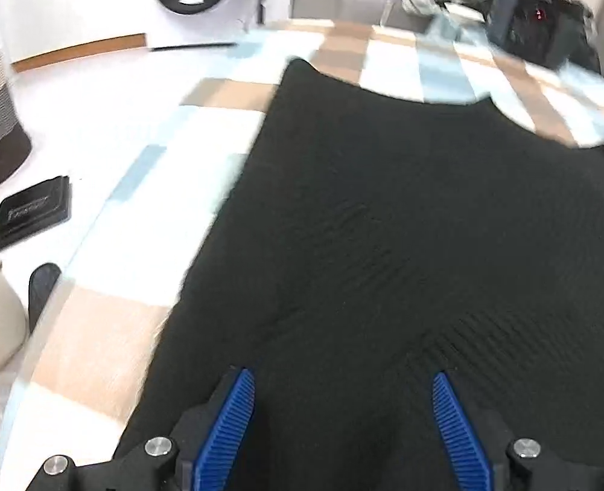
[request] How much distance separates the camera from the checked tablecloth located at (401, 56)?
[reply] Looks like 518 millimetres.
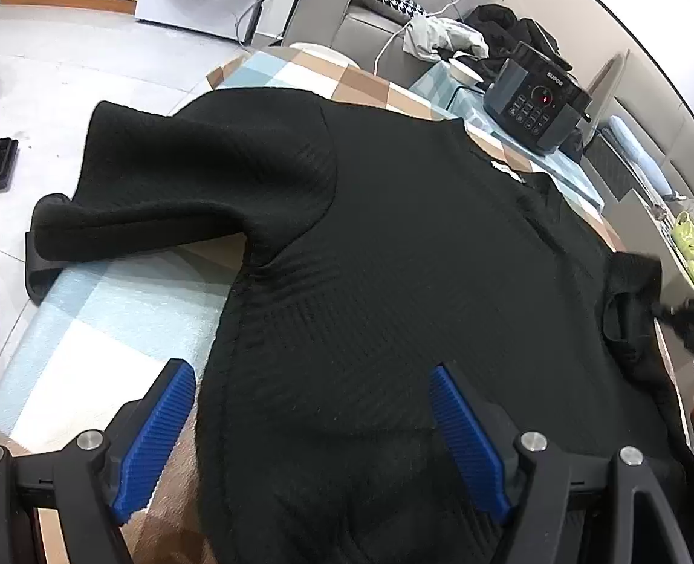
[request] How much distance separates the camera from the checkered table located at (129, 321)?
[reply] Looks like 191 millimetres.
